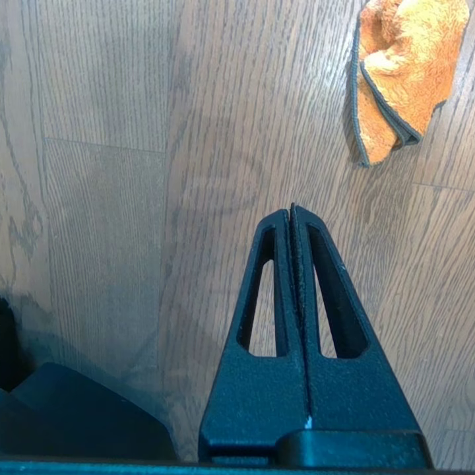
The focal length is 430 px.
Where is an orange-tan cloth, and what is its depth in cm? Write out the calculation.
Location: (408, 40)
Edge pixels: (354, 82), (452, 82)
Size in pixels = 452 - 354 = 98 px
True size ≈ 8.1 cm
Distance = focal length * true size / size in pixels = 430 * 8.1 / 98 = 35.5 cm
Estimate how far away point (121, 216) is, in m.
0.456
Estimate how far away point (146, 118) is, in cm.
41.8
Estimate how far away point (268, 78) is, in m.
0.399
